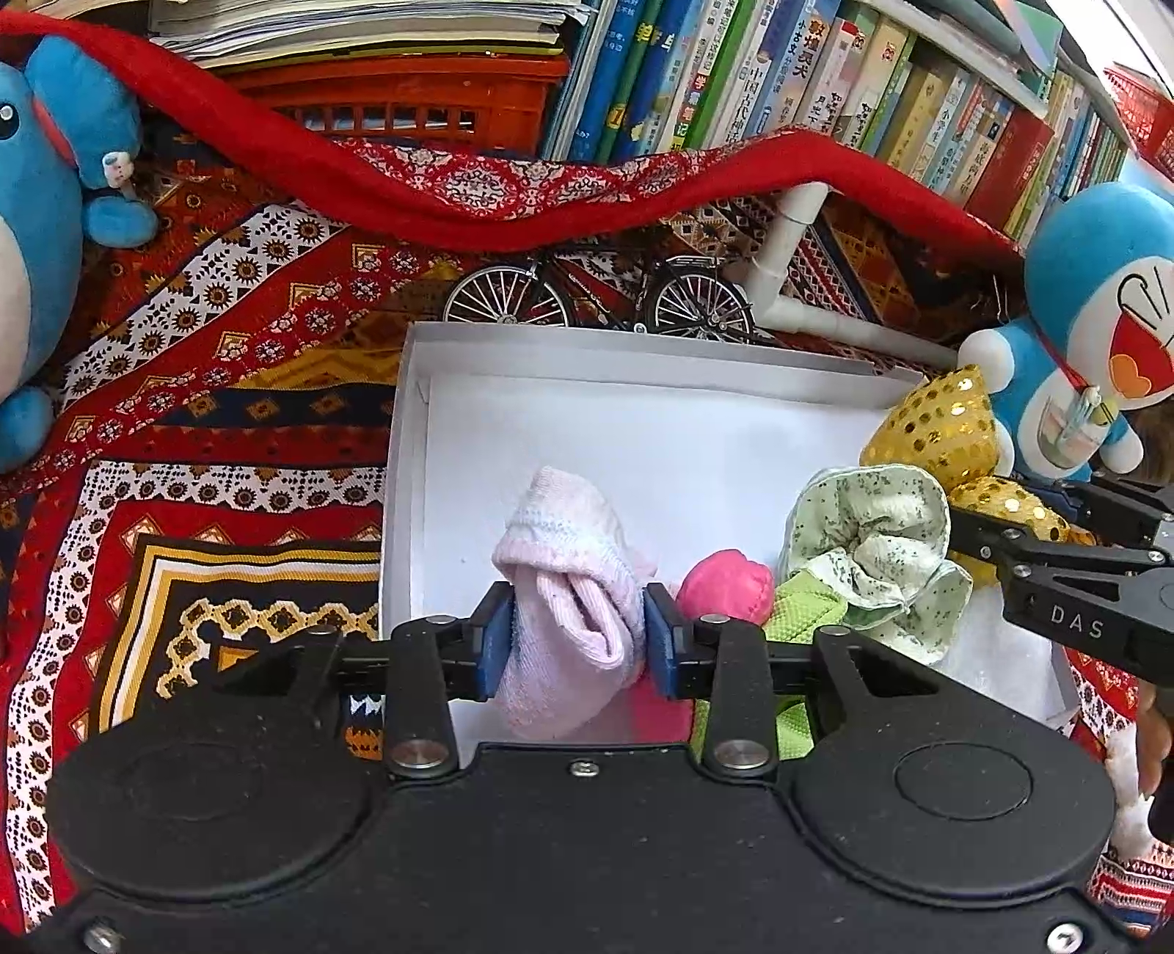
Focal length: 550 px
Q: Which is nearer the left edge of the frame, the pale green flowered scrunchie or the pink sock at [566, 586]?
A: The pink sock.
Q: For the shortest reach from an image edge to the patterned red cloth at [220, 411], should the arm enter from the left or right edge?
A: Left.
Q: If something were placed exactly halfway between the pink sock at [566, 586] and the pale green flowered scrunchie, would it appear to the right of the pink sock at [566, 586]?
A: Yes.
